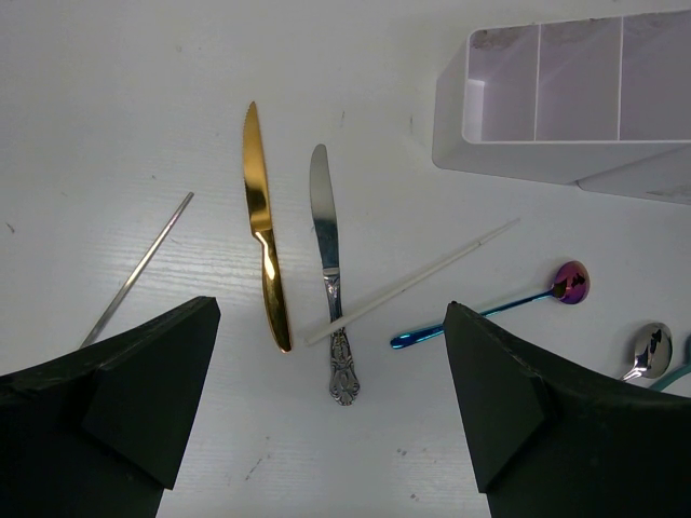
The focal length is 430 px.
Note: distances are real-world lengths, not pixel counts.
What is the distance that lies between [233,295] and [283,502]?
0.592 feet

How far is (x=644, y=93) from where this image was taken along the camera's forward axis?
296 millimetres

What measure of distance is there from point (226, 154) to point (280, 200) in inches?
2.37

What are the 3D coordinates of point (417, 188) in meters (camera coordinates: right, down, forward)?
(0.066, -0.068, 0.389)

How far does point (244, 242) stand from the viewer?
0.363 metres

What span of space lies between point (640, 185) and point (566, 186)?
0.061 m

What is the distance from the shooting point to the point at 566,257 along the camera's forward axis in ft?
1.339

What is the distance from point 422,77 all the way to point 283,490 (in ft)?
1.279

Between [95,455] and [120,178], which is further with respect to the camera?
[120,178]

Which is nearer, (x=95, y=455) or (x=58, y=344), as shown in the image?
(x=95, y=455)

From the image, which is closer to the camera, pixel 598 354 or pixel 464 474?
pixel 464 474

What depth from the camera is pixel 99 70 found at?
1.159 ft

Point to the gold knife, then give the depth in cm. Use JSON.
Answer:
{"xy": [262, 232], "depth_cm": 36.3}

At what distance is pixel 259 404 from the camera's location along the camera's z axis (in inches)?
14.08

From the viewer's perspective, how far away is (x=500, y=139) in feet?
1.179

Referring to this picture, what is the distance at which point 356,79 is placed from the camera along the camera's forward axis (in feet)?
1.268

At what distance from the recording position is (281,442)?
35.9 centimetres

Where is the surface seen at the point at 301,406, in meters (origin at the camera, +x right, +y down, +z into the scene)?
(-0.038, 0.123, 0.363)
